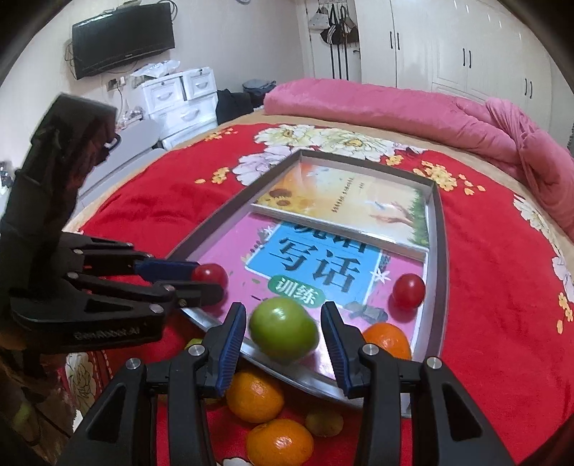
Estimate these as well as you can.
The green apple at column 283, row 328 is roughly 3.5 cm across.
Between the tray at column 435, row 251 and the green apple at column 283, row 328, the one closer to the camera is the green apple.
The direct distance between the green apple at column 283, row 328 and the tray at column 435, row 251 works out to 17.3 cm.
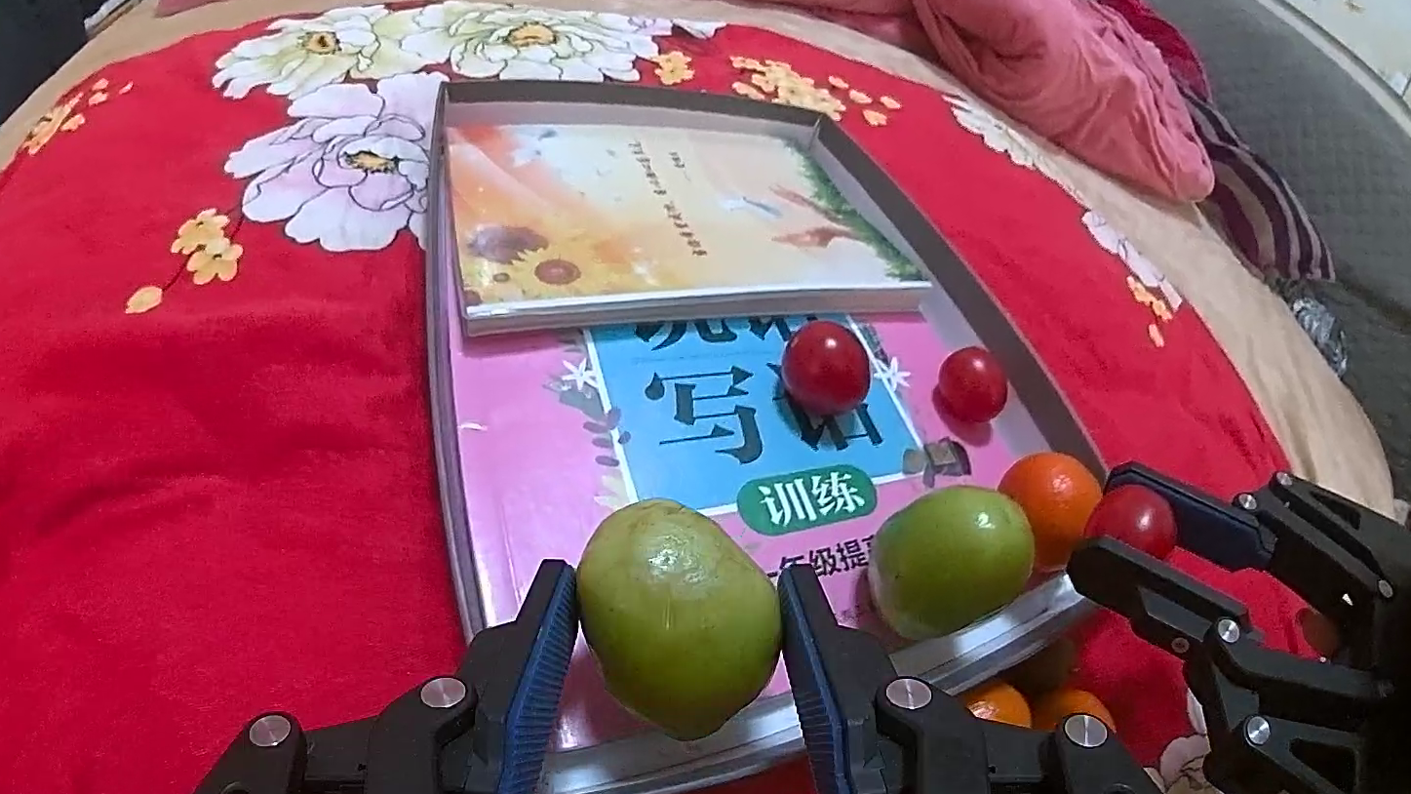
The green fruit at column 679, row 616 is roughly 4.4 cm across.
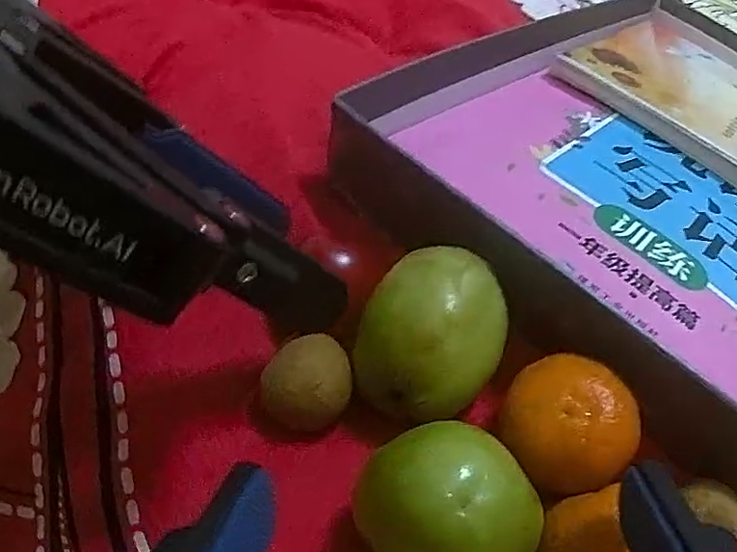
The small brown fruit at column 307, row 381 is roughly 2.4 cm across.
